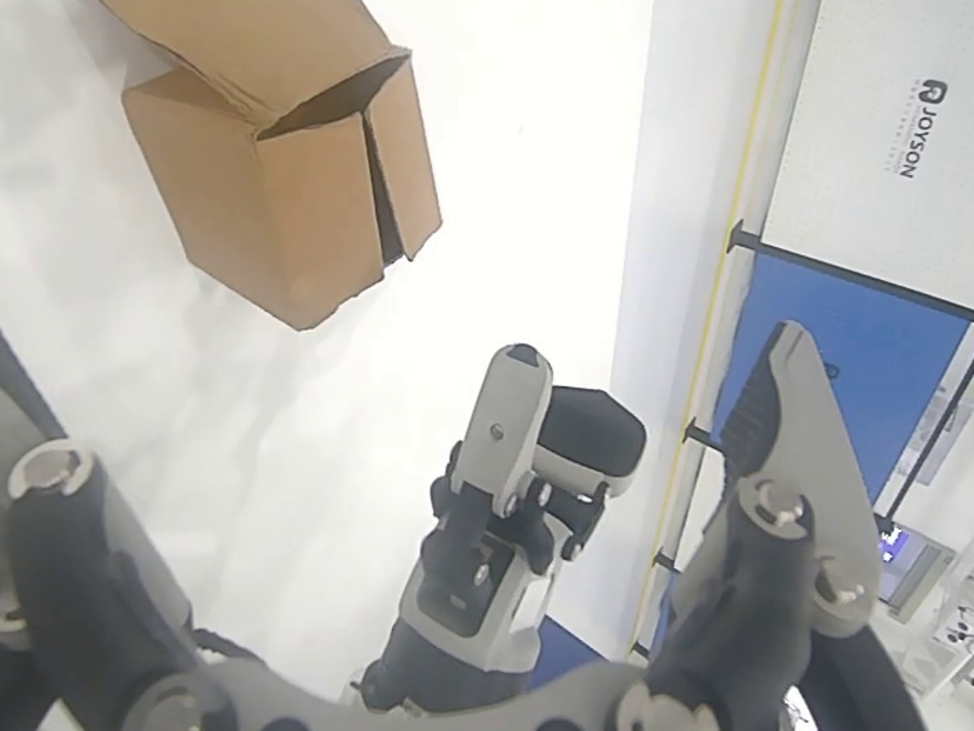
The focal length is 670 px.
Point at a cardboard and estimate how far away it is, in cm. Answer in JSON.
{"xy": [283, 145], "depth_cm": 21.1}
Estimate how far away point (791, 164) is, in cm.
300.0
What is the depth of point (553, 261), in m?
0.57
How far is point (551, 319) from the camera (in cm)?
61.0
